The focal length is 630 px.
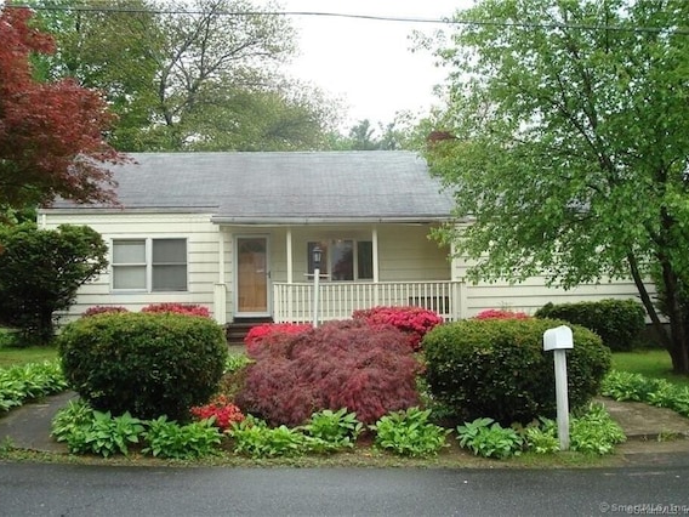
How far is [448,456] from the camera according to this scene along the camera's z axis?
19.1ft

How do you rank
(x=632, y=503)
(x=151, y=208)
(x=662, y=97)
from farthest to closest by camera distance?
(x=151, y=208) → (x=662, y=97) → (x=632, y=503)

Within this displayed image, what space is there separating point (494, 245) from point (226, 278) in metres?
6.87

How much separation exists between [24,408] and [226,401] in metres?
2.38

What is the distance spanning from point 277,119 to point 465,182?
80.4 feet

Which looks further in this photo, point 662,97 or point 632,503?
point 662,97

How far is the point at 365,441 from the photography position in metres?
6.17

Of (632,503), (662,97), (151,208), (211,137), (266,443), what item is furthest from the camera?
(211,137)

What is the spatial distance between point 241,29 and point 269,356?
27.7m

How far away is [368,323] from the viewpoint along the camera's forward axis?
9.57 m

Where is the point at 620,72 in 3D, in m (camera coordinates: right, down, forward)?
(3.54, -2.39, 8.16)

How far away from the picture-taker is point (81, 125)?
8.47m

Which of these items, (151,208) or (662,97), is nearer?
(662,97)

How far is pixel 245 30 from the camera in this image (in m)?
32.5

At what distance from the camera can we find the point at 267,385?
681 centimetres

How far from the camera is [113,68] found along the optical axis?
2831 centimetres

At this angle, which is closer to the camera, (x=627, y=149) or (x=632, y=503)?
(x=632, y=503)

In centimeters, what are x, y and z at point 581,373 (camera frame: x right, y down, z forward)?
(235, 114, 630)

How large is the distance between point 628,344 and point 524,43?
7265 mm

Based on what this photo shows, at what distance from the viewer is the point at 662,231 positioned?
878cm

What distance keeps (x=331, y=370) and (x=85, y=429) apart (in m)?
2.54

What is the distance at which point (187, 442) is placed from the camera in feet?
18.7

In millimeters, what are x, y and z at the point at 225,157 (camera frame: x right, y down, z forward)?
(-3396, -2877, 17968)
